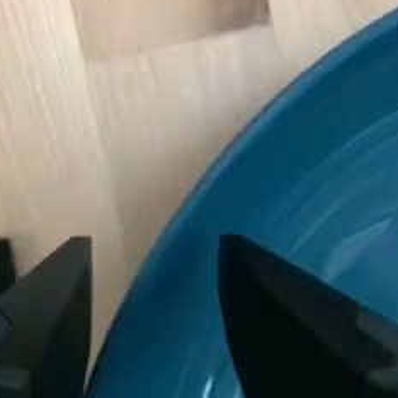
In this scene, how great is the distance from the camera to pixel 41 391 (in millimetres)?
61

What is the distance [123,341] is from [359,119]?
0.064 metres

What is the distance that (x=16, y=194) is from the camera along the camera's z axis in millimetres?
119

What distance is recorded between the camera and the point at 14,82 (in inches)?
4.69

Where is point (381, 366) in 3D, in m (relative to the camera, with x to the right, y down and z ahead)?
(0.019, 0.018, 0.065)

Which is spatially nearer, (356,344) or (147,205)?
(356,344)

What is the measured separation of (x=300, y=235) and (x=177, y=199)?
0.089ft

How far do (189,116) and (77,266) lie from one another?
5.2 cm

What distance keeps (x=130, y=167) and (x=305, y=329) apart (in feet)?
0.204

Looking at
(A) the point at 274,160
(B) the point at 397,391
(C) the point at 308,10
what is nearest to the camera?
(B) the point at 397,391

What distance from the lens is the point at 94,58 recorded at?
123 mm

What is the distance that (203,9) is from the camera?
12.9 cm

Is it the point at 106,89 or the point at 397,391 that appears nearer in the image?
the point at 397,391

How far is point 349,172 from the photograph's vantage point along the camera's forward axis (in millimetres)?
121

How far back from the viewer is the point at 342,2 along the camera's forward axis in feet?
0.447

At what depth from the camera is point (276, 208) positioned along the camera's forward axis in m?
0.114

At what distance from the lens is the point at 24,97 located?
11.9 centimetres

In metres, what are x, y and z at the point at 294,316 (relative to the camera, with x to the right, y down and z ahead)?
(0.012, 0.015, 0.077)

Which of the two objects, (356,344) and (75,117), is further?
(75,117)

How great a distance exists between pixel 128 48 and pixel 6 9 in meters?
0.029

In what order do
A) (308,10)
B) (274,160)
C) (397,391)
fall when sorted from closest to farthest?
(397,391) < (274,160) < (308,10)

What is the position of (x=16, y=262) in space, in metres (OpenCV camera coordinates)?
(-0.040, 0.014, 0.119)
